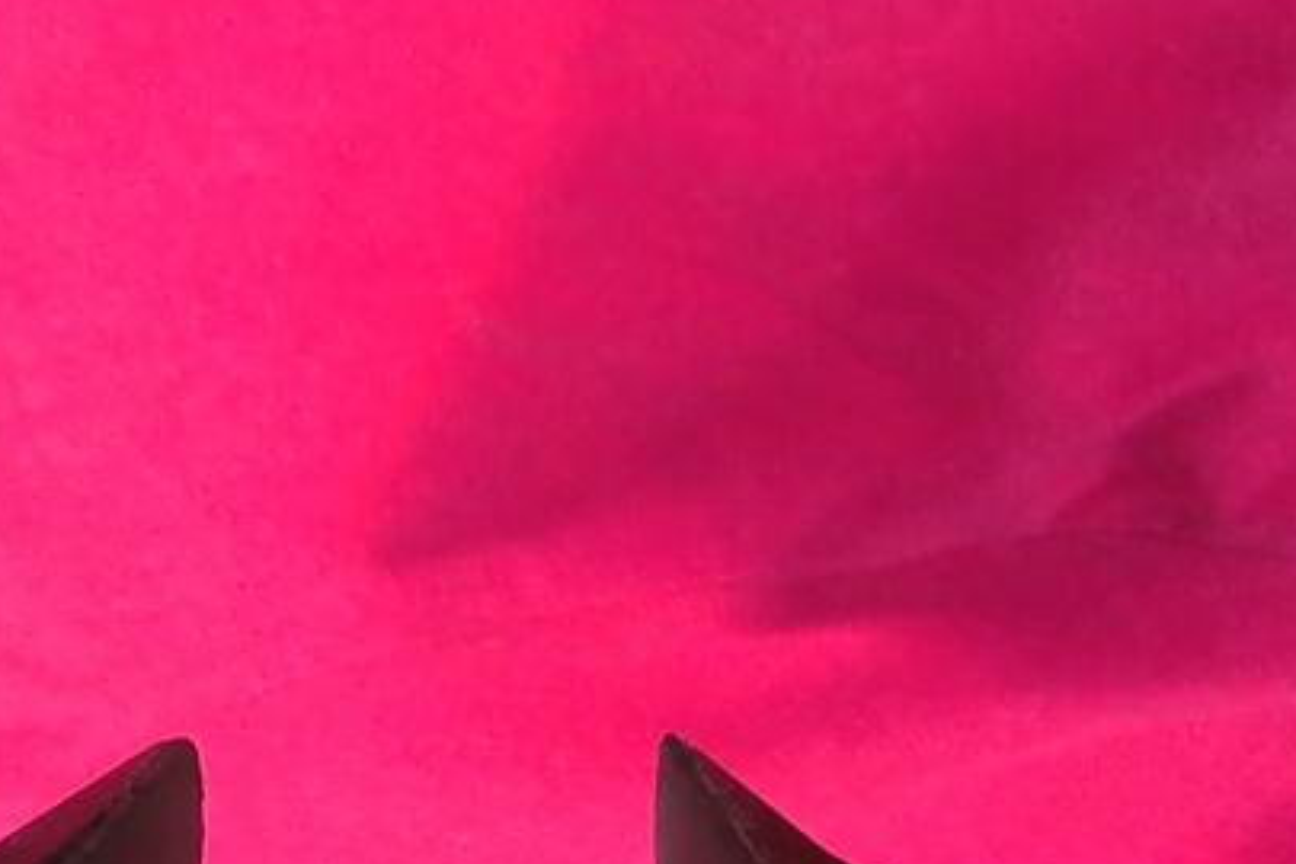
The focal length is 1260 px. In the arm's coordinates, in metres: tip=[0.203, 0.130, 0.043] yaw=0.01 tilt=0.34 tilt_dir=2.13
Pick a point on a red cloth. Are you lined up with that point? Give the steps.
Red cloth: pixel (401, 331)
Spot straight below the gripper: (476, 619)
Offset right in the picture ≈ -0.010 m
Offset up in the picture ≈ 0.042 m
Picture right, in the arm's axes = (cos(yaw), sin(yaw)) = (cos(0.01), sin(0.01)) = (1.000, 0.010)
Picture up, in the arm's axes = (-sin(yaw), cos(yaw)) = (-0.010, 1.000)
Move = offset right · picture right + offset up · picture up = -0.010 · (1.000, 0.010) + 0.042 · (-0.010, 1.000) = (-0.010, 0.042) m
Target = tip + move = (0.203, 0.130) + (-0.010, 0.042) = (0.193, 0.172) m
Distance to move = √((-0.010)² + 0.042²) = 0.043 m
Lined up (within 0.02 m)? 0.043 ≥ 0.02, so no
